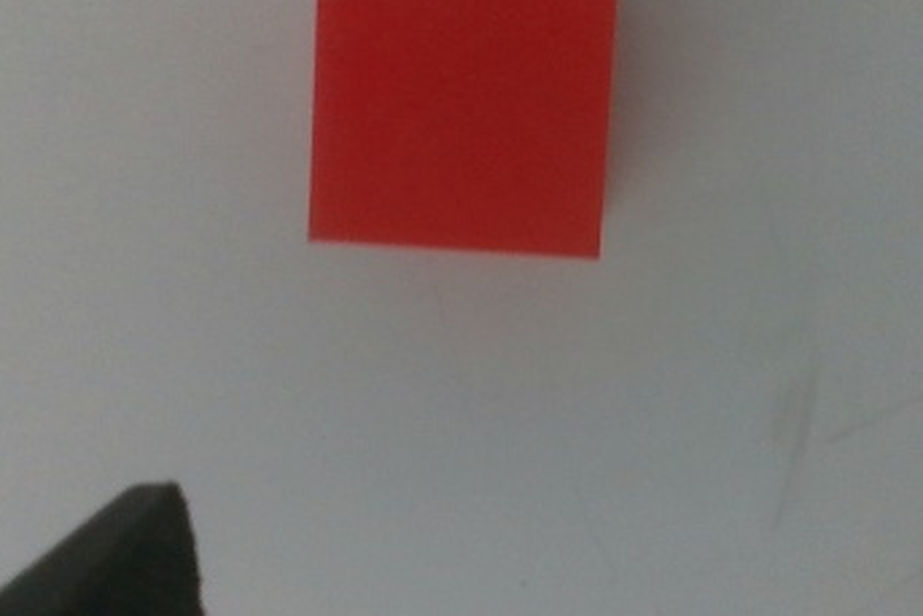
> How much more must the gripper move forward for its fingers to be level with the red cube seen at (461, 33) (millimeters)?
93 mm.
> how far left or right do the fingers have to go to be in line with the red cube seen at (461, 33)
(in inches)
Left: 0.7 in.
